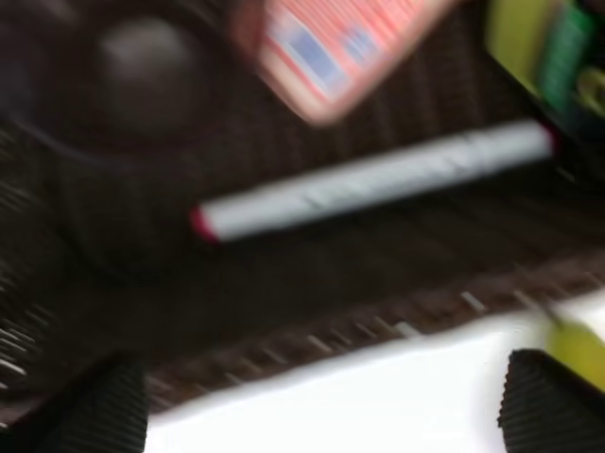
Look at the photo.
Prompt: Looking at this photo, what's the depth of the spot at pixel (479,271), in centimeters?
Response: 19.1 cm

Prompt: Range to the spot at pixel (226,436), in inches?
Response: 10.4 in

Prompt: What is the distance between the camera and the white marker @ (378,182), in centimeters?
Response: 25.0 cm

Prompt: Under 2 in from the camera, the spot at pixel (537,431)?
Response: No

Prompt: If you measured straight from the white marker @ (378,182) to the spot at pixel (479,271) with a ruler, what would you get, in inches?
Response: 2.9 in

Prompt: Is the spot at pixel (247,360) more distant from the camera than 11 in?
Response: No

